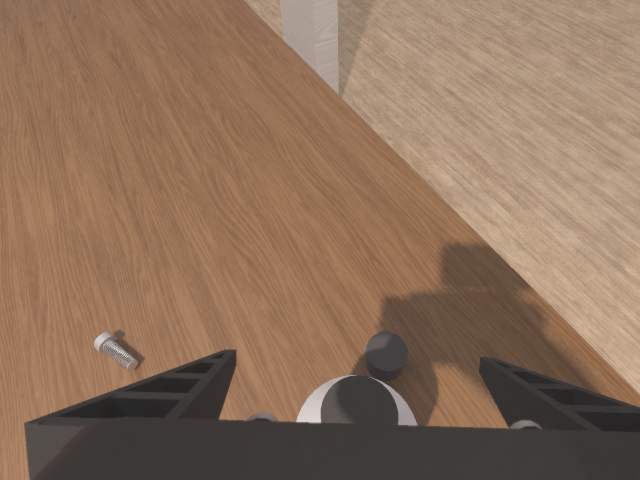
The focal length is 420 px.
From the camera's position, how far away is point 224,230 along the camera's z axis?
15.57 inches

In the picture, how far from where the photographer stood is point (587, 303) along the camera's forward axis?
105.9cm

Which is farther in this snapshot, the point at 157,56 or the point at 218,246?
the point at 157,56

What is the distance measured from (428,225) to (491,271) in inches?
2.71

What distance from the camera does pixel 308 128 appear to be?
0.480m

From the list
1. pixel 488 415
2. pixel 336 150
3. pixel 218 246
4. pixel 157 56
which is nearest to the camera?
pixel 488 415

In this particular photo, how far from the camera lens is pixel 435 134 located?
1.471m

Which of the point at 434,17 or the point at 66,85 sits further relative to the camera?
the point at 434,17

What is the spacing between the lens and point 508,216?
123.8 centimetres

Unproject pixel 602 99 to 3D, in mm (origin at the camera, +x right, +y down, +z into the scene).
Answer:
(1046, -520, 1546)

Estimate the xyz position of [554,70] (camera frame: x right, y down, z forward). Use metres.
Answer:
(0.937, -0.677, 1.669)

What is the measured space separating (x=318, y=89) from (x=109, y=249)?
309 mm

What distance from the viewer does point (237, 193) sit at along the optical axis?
423 mm

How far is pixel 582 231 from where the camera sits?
1193mm

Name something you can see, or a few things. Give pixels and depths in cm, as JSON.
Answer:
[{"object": "cylinder", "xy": [386, 356], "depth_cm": 29.4}, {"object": "bolt", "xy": [115, 350], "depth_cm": 31.5}]

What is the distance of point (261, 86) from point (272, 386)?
382mm

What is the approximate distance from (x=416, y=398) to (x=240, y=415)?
0.125 meters

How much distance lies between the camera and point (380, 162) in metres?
0.441
